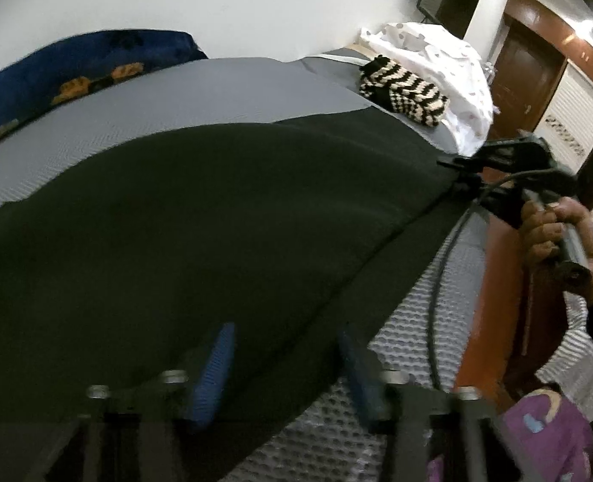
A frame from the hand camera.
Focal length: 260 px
**Estimate the camera's range to the white dotted cloth seen at (444,62). Answer in inches. Tell me briefly.**
Somewhere near 30.0 in.

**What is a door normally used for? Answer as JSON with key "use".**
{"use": "closing off or giving access to a room"}

**Please give distance of the white dotted cloth seen at (444,62) from the black-and-cream knit seen at (402,88). Answer in inches. Tell me briefly.**
Roughly 19.3 in in a straight line.

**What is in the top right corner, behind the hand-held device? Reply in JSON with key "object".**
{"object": "brown wooden door"}

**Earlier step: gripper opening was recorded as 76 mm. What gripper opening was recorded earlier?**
The recorded gripper opening was 76 mm.

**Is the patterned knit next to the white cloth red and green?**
No, the patterned knit is black and cream.

